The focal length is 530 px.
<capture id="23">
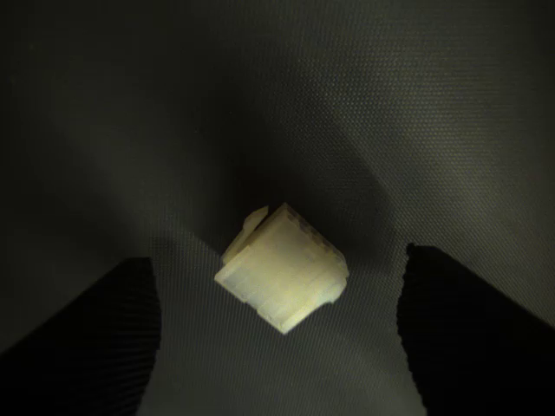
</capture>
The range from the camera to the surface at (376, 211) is 14.0 cm.
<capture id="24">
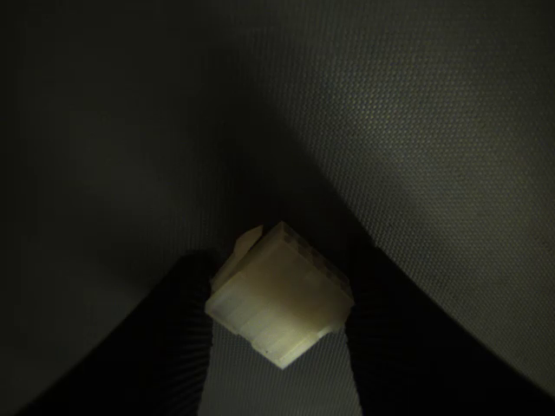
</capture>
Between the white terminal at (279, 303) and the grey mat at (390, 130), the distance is 4.6 cm.
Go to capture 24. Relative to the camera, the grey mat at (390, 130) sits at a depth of 11.8 cm.
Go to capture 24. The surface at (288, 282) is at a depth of 11.5 cm.
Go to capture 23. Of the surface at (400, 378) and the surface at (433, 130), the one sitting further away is the surface at (400, 378).
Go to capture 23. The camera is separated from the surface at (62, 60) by 12.5 cm.
